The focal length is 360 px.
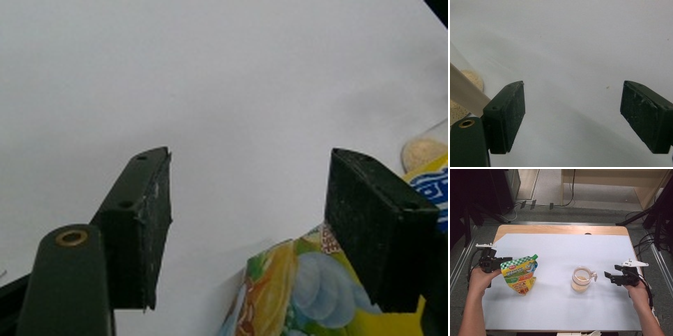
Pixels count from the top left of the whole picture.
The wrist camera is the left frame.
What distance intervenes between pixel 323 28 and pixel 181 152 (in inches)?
9.64

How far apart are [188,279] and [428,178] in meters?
0.124

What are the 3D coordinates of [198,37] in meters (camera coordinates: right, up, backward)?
(-0.020, 0.104, -0.283)

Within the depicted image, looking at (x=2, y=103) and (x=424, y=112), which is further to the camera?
(x=424, y=112)

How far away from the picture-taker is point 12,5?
0.217 meters

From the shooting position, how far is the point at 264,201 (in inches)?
9.38

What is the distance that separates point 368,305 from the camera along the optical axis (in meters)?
0.122

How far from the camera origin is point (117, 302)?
0.078 meters

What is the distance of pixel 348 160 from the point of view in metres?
0.096

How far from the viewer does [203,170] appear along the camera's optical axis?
0.745 ft

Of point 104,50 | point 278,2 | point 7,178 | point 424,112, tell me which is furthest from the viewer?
point 424,112

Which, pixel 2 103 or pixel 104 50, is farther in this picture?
pixel 104 50

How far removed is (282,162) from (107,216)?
7.92 inches

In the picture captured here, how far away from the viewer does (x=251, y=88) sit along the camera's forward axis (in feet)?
0.933

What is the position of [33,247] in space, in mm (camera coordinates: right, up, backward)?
(-88, -37, -163)

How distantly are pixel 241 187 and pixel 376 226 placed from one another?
0.157m

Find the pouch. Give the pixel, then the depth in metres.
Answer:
(293, 302), 0.141 metres

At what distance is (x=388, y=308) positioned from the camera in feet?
0.262
